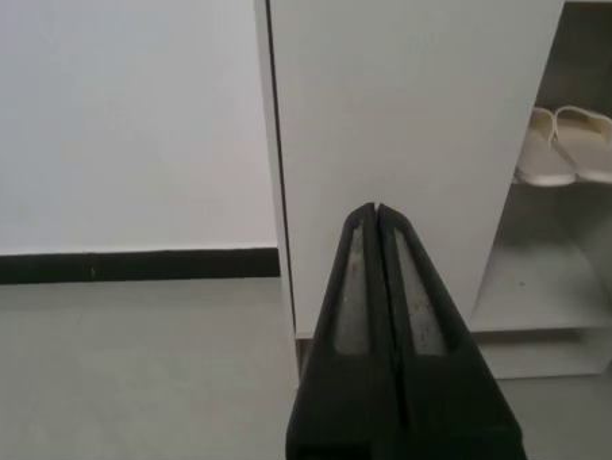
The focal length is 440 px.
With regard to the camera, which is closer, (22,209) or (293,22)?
(293,22)

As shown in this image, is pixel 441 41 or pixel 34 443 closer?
pixel 441 41

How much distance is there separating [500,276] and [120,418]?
590mm

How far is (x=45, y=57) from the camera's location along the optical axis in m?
0.612

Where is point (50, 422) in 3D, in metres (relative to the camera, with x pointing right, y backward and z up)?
(-0.363, -0.655, -0.276)

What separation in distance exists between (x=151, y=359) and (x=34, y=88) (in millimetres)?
426

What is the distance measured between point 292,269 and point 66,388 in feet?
1.486

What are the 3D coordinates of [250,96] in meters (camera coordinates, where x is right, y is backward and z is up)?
(-0.076, -0.637, 0.188)

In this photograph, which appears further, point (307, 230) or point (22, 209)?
point (22, 209)

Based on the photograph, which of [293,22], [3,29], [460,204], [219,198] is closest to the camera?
[293,22]

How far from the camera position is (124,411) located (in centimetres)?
65.7

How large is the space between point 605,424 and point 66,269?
91.3cm

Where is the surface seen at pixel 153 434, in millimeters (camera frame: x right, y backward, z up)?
(-211, -628, -286)

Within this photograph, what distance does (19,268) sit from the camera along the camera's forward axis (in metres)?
0.825

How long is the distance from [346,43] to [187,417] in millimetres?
550

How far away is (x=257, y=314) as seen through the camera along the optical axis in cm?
77.0

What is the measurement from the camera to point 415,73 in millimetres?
353

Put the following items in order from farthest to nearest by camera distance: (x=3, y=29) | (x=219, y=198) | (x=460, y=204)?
1. (x=219, y=198)
2. (x=3, y=29)
3. (x=460, y=204)

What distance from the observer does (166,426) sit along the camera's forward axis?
2.089 ft

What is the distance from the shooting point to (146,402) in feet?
2.183

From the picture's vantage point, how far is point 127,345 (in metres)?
0.742

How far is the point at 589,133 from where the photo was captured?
21.17 inches

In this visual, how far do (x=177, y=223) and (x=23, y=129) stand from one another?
253mm
